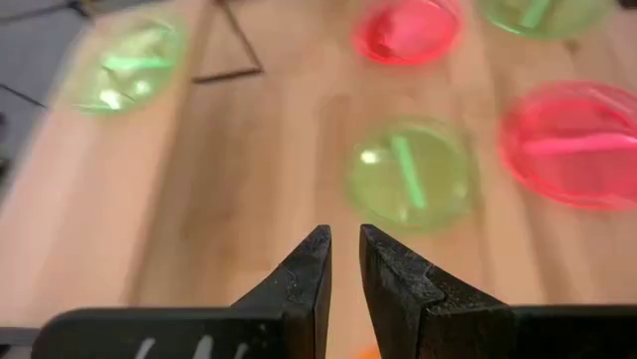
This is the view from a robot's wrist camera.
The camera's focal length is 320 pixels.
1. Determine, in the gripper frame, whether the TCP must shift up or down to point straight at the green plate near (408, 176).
Move the gripper down.
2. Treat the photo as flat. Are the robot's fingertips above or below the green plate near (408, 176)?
The robot's fingertips appear below the green plate near (408, 176) in the photo.
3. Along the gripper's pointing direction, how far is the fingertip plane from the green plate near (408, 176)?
Still 27.8 cm.
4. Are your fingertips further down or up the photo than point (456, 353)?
In the photo, the fingertips appear further up.
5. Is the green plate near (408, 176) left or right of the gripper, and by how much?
Best guess: 9.6 cm right.
